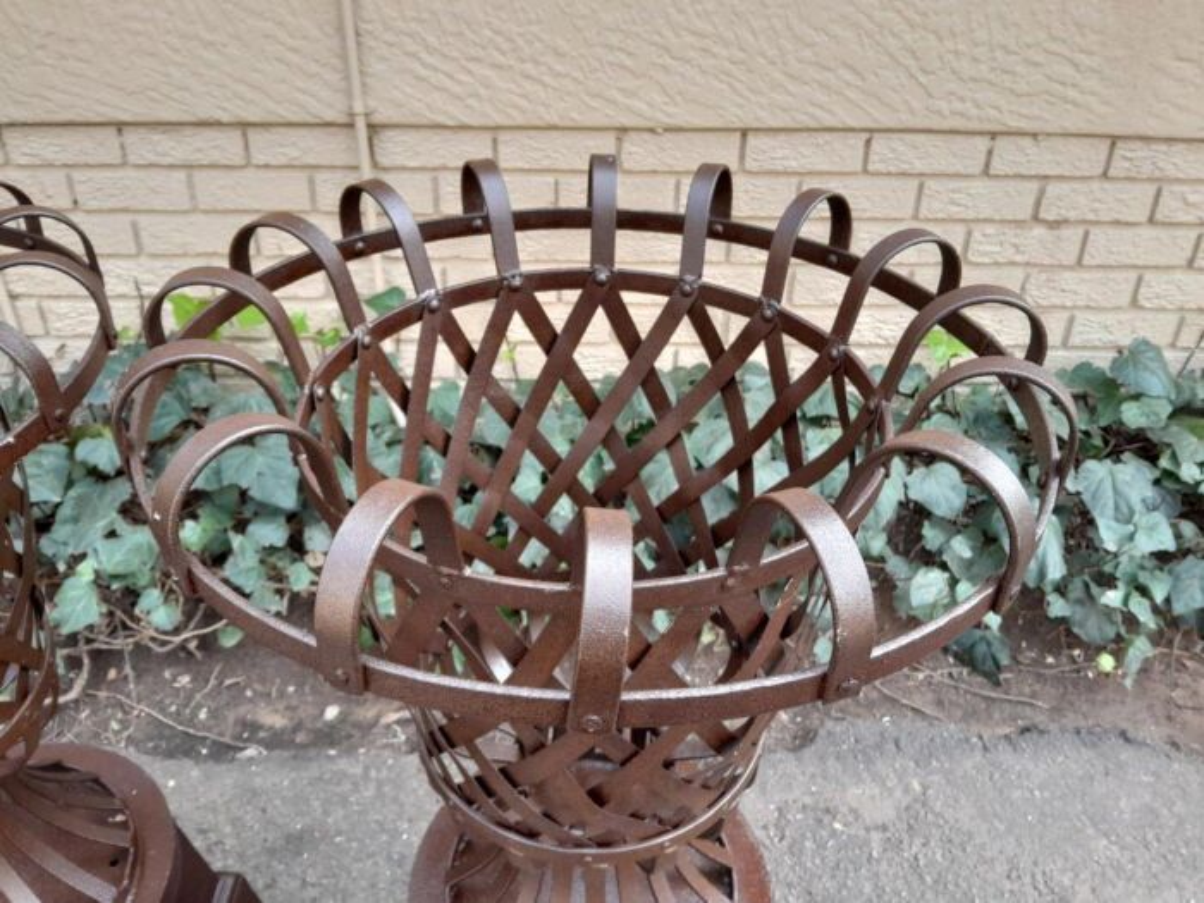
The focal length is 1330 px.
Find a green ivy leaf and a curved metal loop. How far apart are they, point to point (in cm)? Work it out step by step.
Green ivy leaf: at (85, 516), depth: about 155.5 cm
Curved metal loop: at (601, 618), depth: about 71.9 cm
Offset in the image plane: about 60.5 cm
Depth offset = 155.5 - 71.9 = 83.6 cm
Total distance = sqrt(offset in the image plane^2 + depth offset^2) = sqrt(60.5^2 + 83.6^2) = 103.2 cm
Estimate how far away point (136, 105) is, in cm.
153.9
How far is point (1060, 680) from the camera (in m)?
1.644
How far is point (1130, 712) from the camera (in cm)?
160.5
